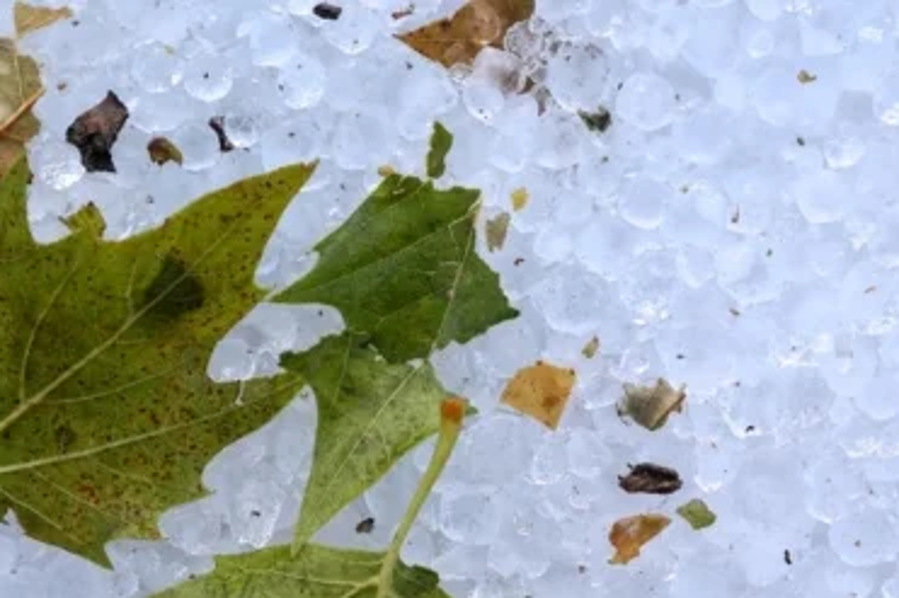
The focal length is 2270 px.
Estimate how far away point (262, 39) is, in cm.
65.1
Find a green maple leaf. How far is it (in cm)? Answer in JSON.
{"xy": [86, 364], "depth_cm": 61.1}
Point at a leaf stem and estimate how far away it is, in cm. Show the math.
Pixel: (427, 480)
Edge pixels: (381, 589), (461, 400)
Apparent size = sqrt((461 - 381)^2 + (589 - 400)^2) = 205 px
Physical size ≈ 5.6 cm
Depth = focal length * physical size / apparent size = 2270 * 5.6 / 205 = 62.0 cm
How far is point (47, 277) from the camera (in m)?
0.608
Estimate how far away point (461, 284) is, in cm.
63.1
